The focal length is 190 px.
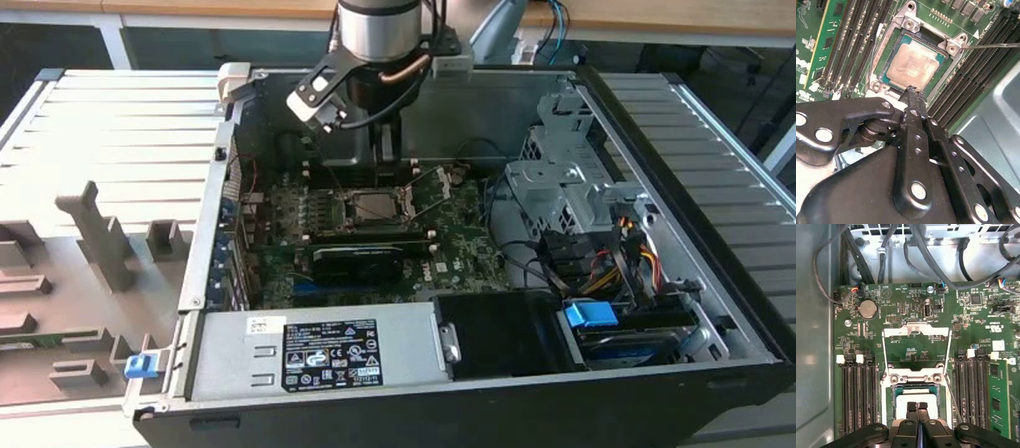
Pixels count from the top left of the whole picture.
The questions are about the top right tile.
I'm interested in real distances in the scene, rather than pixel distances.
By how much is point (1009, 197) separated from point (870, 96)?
0.152m

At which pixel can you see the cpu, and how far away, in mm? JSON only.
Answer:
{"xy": [911, 65], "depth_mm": 182}

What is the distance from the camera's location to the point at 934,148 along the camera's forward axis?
0.338ft

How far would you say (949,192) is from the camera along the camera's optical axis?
7.7cm

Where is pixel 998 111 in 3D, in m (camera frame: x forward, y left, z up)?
(0.189, -0.091, 0.000)

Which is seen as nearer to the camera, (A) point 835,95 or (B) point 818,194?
(B) point 818,194

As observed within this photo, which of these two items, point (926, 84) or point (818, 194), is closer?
point (818, 194)

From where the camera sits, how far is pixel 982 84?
0.199m

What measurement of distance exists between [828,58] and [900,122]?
0.112 meters

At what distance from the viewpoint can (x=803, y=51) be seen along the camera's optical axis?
0.586 ft

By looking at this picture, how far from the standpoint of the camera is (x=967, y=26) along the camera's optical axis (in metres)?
0.170

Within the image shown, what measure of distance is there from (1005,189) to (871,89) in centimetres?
15.1

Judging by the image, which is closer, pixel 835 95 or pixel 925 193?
pixel 925 193

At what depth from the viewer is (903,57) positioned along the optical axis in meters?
0.177

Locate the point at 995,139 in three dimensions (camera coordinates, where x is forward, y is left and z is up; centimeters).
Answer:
(17.8, -8.3, -2.6)

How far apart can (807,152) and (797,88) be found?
171mm

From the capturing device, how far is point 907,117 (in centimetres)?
11.4

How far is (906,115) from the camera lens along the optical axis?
4.58 inches
